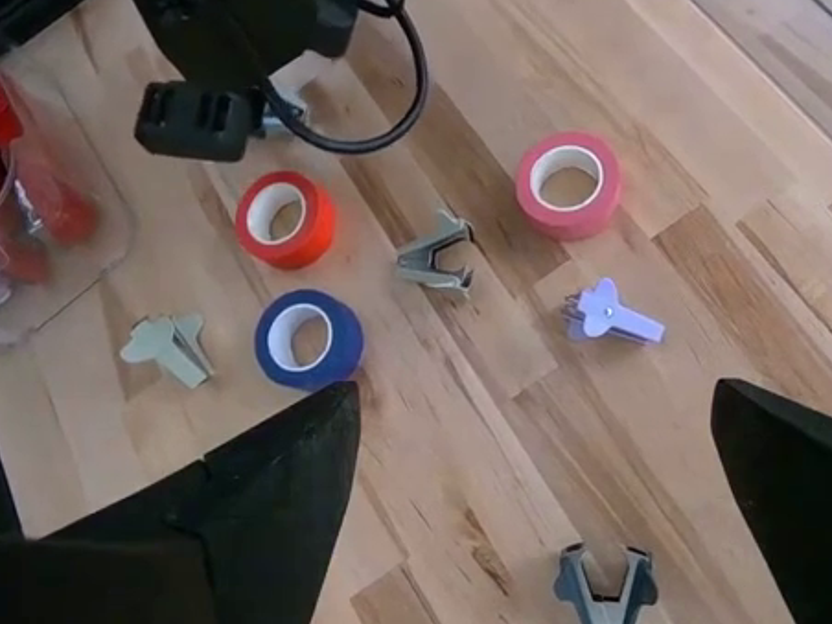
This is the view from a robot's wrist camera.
Q1. If this photo were mirrored by mistake, on which side of the red-orange tape roll @ (284, 188) would the red tape roll @ (571, 150) appear, right or left? Answer in JSON.
A1. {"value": "left"}

Q2. Viewed from the camera, which direction does the red tape roll @ (571, 150) move if it trades places with the red-orange tape roll @ (284, 188): left or right? Answer in JSON.
A2. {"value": "left"}

